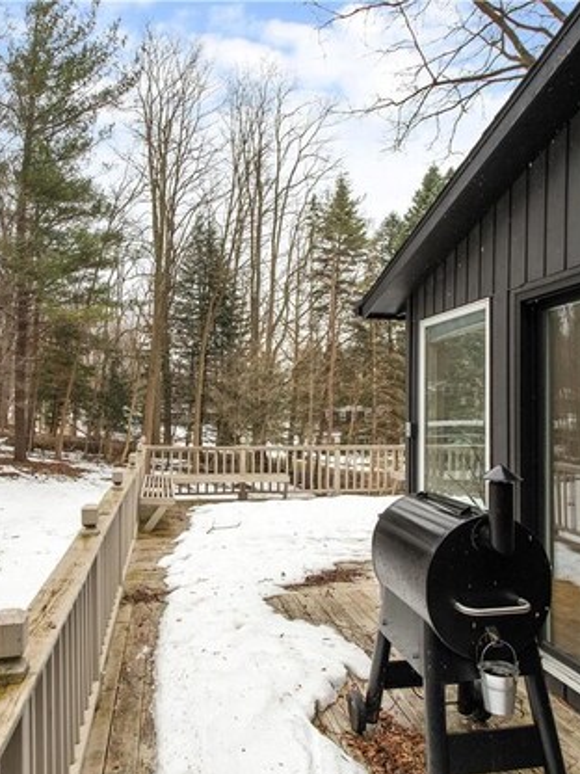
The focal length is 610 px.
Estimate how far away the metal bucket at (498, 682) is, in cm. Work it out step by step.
Edges: (498, 639), (498, 718)
Actual span ≈ 23.7 cm
Span in the image = 718 − 639 = 79 px
Distance = focal length × actual span ÷ span in the image = 610 × 23.7 ÷ 79 = 183.0 cm
